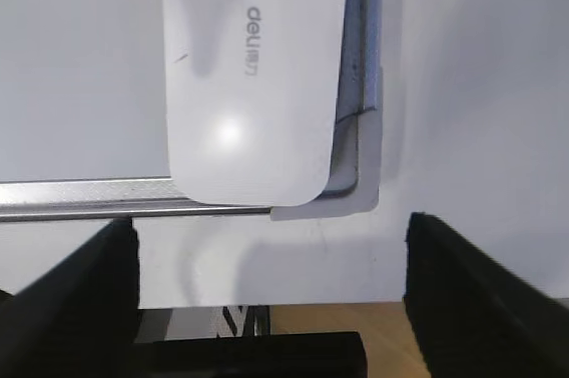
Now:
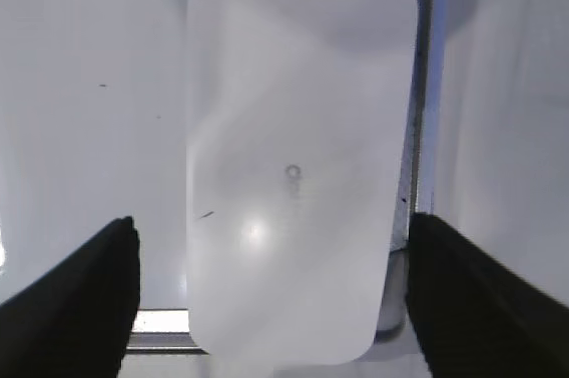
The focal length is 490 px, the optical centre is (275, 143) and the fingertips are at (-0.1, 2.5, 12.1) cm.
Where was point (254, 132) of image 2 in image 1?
out of view
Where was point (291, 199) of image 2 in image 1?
[252, 41]
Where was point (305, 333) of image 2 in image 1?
[269, 173]
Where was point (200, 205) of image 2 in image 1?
[176, 48]
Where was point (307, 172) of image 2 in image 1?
[264, 15]
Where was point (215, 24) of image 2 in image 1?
out of view
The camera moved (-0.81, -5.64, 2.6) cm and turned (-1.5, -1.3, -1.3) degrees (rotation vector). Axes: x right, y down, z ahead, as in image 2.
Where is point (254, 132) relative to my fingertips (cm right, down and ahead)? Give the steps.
Same point in image 1: out of view, so can't triangulate
Depth by eye ≈ 13.9 cm
Right of the camera = (x − centre x) × depth / focal length = (254 − 275) × 13.9 / 490 = -0.6 cm
Down from the camera = (y − centre y) × depth / focal length = (132 − 143) × 13.9 / 490 = -0.3 cm
From the fingertips = (right, down, depth) − fingertips = (-0.6, -0.3, 13.9) − (-0.1, 2.5, 12.1) = (-0.5, -2.8, 1.8) cm
Between the fingers? no
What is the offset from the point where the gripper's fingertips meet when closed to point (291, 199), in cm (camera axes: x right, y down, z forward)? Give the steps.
Same point in image 1: (252, 41)
Lens distortion: small
With the camera's turn undone = (252, 41) rotated by (1.5, 1.3, 1.3) degrees = (266, 27)
Disparity in y = 27 − 199 = -172 px
Pixels from centre = 27 − 143 = -116 px
Depth = (focal length × move down − pixels from centre × move ahead) / disparity = (490 × (-5.64) − (-116) × 2.6) / (-172) = (-2763.6 − (-301.6)) / (-172) = -2462 / (-172) = 14.3 cm
Right of the camera = (x − centre x) × depth / focal length = (291 − 275) × 14.3 / 490 = 0.5 cm
Down from the camera = (y − centre y) × depth / focal length = (199 − 143) × 14.3 / 490 = 1.6 cm
From the fingertips = (right, down, depth) − fingertips = (0.5, 1.6, 14.3) − (-0.1, 2.5, 12.1) = (0.6, -0.9, 2.2) cm
Between the fingers? no
